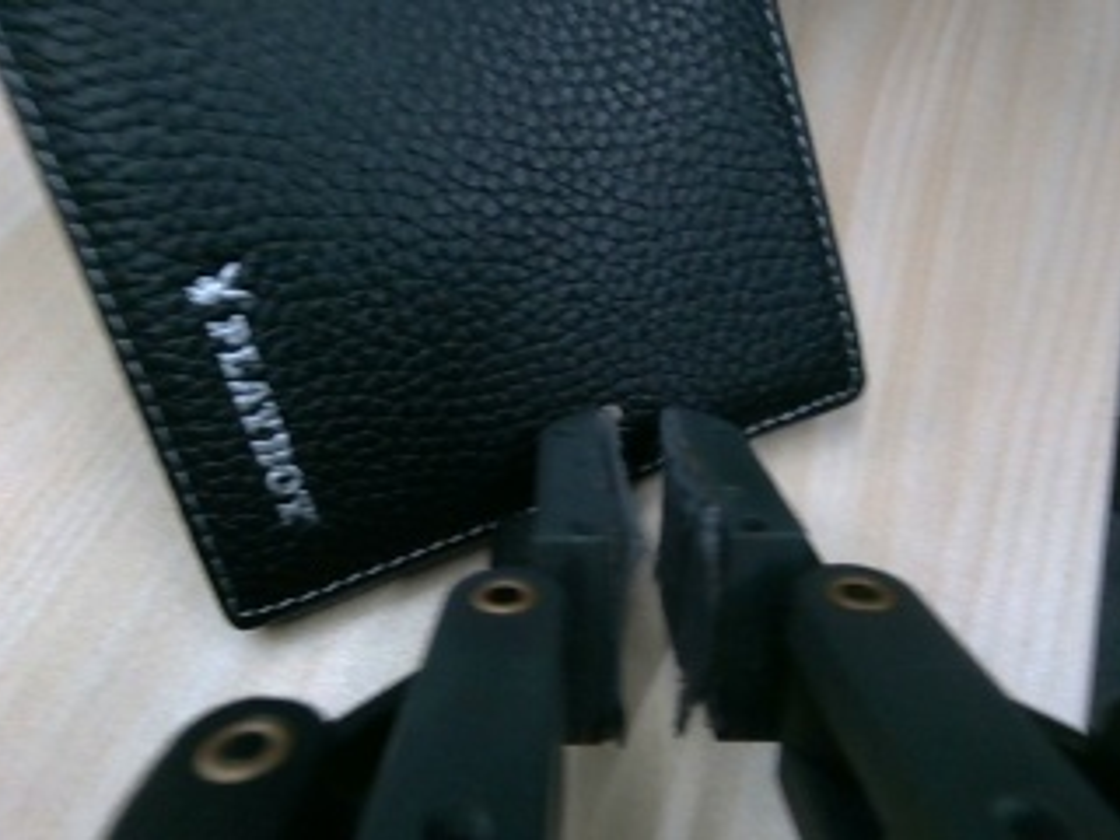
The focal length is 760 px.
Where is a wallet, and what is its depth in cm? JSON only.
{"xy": [428, 264], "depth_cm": 10.5}
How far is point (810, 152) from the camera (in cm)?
11.9
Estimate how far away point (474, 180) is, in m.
0.106
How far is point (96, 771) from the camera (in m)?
0.097
